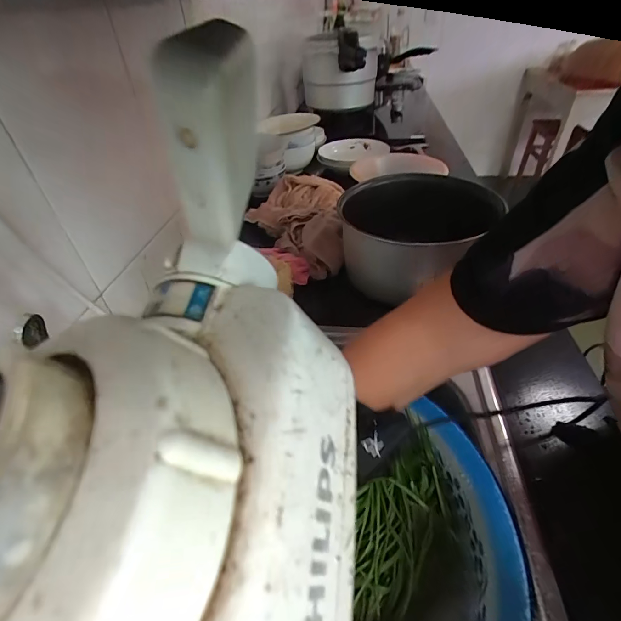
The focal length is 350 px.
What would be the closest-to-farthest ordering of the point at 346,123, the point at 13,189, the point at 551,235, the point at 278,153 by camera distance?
1. the point at 551,235
2. the point at 13,189
3. the point at 278,153
4. the point at 346,123

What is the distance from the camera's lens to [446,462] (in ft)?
1.111

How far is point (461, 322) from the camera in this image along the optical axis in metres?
0.262

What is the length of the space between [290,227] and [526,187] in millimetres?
2338

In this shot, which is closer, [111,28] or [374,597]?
[374,597]

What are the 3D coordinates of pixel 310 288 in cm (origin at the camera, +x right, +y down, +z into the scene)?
(0.0, -3.5, 56.6)

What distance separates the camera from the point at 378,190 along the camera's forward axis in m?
0.520

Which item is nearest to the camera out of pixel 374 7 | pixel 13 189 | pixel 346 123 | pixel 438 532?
pixel 13 189

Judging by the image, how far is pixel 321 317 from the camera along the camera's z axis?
62.2 centimetres

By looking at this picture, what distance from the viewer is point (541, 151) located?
2213 mm

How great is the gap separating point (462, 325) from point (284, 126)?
664 mm

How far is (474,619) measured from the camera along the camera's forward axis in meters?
0.276

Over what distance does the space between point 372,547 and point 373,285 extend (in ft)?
1.160

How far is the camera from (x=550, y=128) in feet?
6.775

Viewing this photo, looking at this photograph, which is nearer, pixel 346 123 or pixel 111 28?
pixel 111 28

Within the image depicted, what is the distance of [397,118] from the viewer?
123.5 cm

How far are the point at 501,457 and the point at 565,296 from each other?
0.167 metres

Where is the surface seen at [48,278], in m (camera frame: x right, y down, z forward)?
(-0.233, -0.028, 0.312)

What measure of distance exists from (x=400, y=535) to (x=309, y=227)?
1.336ft

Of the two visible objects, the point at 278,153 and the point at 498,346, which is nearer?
the point at 498,346

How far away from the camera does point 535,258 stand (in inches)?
8.33

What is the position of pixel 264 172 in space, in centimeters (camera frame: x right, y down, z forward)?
(-9.3, -28.0, 71.2)

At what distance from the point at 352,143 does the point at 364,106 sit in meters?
0.233
